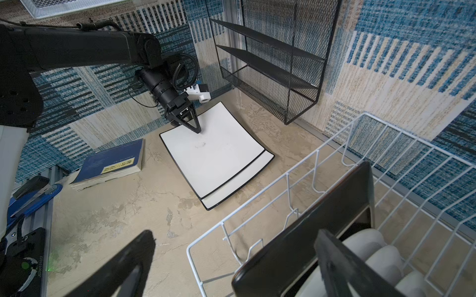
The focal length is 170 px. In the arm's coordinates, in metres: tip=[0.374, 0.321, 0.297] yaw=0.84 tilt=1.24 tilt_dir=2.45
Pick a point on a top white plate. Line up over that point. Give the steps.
Top white plate: pixel (216, 154)
Spot straight below the gripper: (241, 269)
Error right in the picture ≈ -0.074 m
Error up in the picture ≈ 0.292 m
Picture right, in the arm's axes = (cos(yaw), sin(yaw)) = (cos(0.84), sin(0.84)) = (0.667, 0.745)
Picture up, in the arm's axes = (-sin(yaw), cos(yaw)) = (-0.745, 0.667)
Move = error right · picture right + error up · picture up = -0.074 · (0.667, 0.745) + 0.292 · (-0.745, 0.667) = (-0.267, 0.140) m
Goal = tip + move = (0.374, 0.321) + (-0.267, 0.140) = (0.107, 0.461) m
Distance to move = √((-0.267)² + 0.140²) = 0.301 m
Lined up already (within 0.02 m)? 0.301 ≥ 0.02, so no
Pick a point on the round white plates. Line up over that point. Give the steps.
Round white plates: pixel (368, 241)
Spot straight below the gripper: (241, 269)
Error right in the picture ≈ 0.132 m
Error up in the picture ≈ 0.025 m
Picture right, in the arm's axes = (cos(yaw), sin(yaw)) = (cos(0.84), sin(0.84)) = (0.667, 0.745)
Picture up, in the arm's axes = (-sin(yaw), cos(yaw)) = (-0.745, 0.667)
Move = error right · picture right + error up · picture up = 0.132 · (0.667, 0.745) + 0.025 · (-0.745, 0.667) = (0.069, 0.115) m
Goal = tip + move = (0.374, 0.321) + (0.069, 0.115) = (0.443, 0.436) m
Distance to move = √(0.069² + 0.115²) = 0.134 m
Lined up already (within 0.02 m)? 0.134 ≥ 0.02, so no
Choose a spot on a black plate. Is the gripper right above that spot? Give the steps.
Black plate: pixel (296, 236)
Spot straight below the gripper: (241, 269)
Error right in the picture ≈ 0.053 m
Error up in the picture ≈ 0.023 m
Picture right, in the arm's axes = (cos(yaw), sin(yaw)) = (cos(0.84), sin(0.84)) = (0.667, 0.745)
Picture up, in the arm's axes = (-sin(yaw), cos(yaw)) = (-0.745, 0.667)
Move = error right · picture right + error up · picture up = 0.053 · (0.667, 0.745) + 0.023 · (-0.745, 0.667) = (0.018, 0.055) m
Goal = tip + move = (0.374, 0.321) + (0.018, 0.055) = (0.392, 0.376) m
Distance to move = √(0.018² + 0.055²) = 0.058 m
Lined up (within 0.02 m)? 0.058 ≥ 0.02, so no
